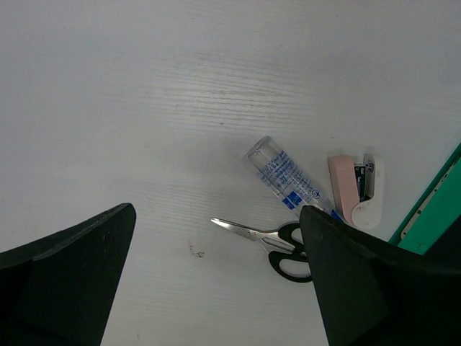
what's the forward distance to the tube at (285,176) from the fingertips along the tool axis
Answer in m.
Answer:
Roughly 0.071 m.
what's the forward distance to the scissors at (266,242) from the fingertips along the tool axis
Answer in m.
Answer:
Roughly 0.044 m.
